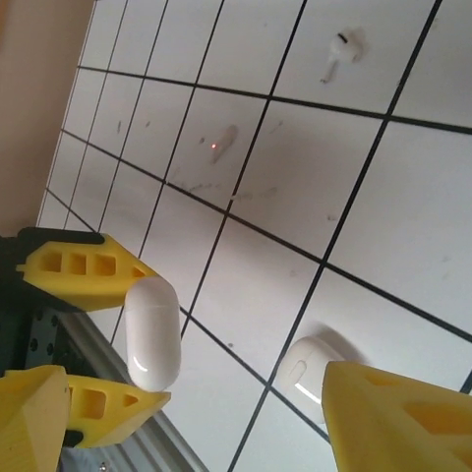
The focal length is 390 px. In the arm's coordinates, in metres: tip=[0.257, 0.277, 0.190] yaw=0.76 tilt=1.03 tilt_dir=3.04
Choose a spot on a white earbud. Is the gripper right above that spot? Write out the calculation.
White earbud: pixel (345, 49)
Going straight down, the gripper lands at: (436, 351)
Offset right in the picture ≈ -0.021 m
Offset up in the picture ≈ 0.200 m
Picture right, in the arm's axes = (cos(yaw), sin(yaw)) = (cos(0.76), sin(0.76)) = (0.725, 0.689)
Picture up, in the arm's axes = (-sin(yaw), cos(yaw)) = (-0.689, 0.725)
Move = offset right * picture right + offset up * picture up = -0.021 * (0.725, 0.689) + 0.200 * (-0.689, 0.725) = (-0.153, 0.131) m
Goal = tip + move = (0.257, 0.277) + (-0.153, 0.131) = (0.104, 0.408) m
Length of the move = sqrt((-0.153)^2 + 0.131^2) = 0.201 m
Lined up (within 0.02 m)? 0.201 >= 0.02, so no
